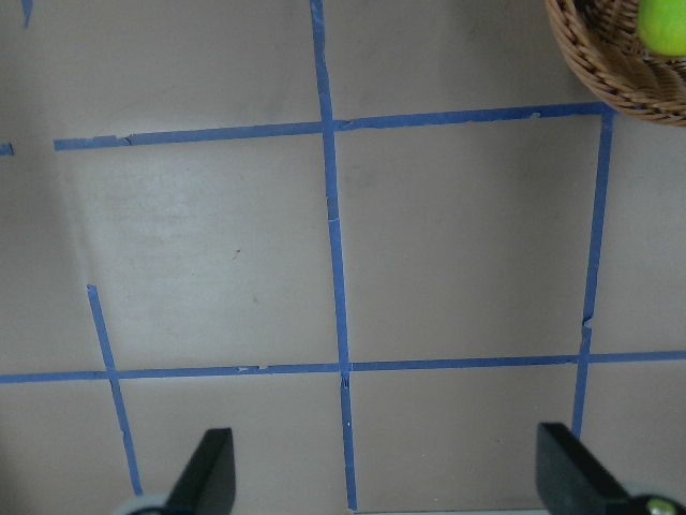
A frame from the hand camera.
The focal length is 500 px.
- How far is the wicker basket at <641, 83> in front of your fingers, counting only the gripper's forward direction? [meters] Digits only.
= 0.229
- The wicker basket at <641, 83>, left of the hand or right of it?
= right
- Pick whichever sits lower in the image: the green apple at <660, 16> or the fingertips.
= the fingertips
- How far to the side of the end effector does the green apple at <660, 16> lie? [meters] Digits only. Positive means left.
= -0.200
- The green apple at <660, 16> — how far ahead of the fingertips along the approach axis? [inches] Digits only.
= 7.7
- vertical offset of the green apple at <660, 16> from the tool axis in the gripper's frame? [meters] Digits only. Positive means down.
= -0.199
